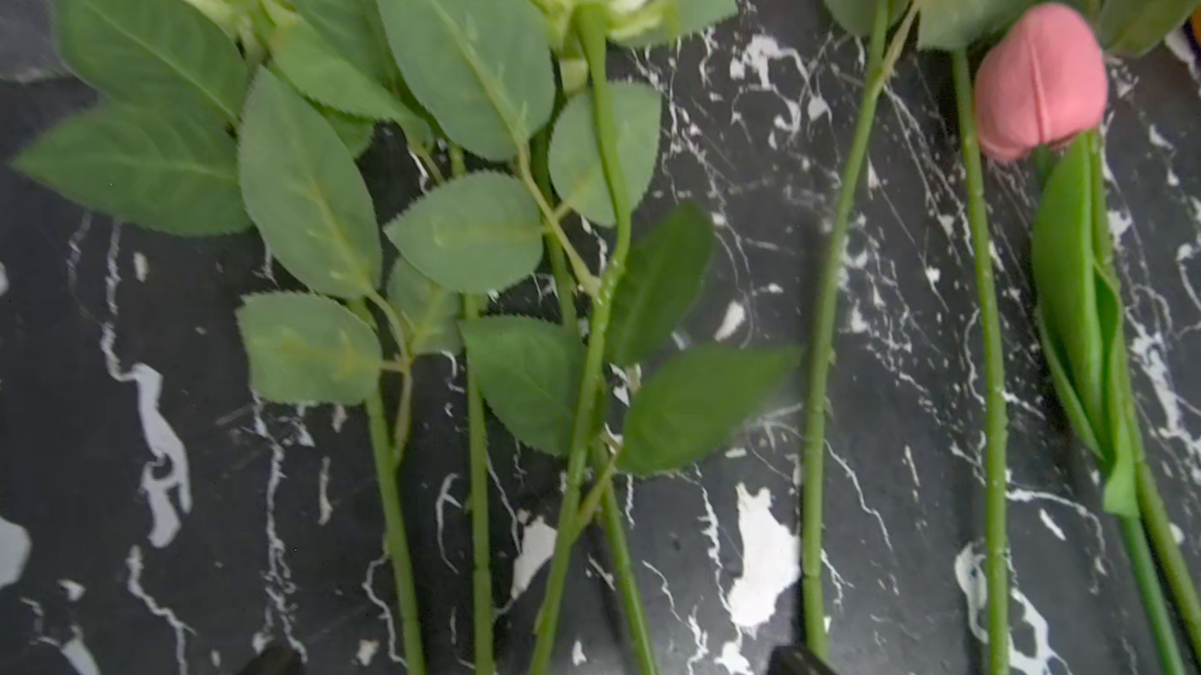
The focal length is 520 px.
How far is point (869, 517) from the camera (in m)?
0.173
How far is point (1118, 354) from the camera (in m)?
0.175
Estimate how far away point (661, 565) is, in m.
0.164
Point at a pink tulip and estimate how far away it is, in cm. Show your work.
Position in the image: (1037, 80)
Edges: (1013, 25), (1057, 143)
Apparent size = sqrt((1057 - 1013)^2 + (143 - 25)^2) = 126 px
Real size: about 4.1 cm
Depth = focal length * real size / apparent size = 520 * 4.1 / 126 = 16.9 cm
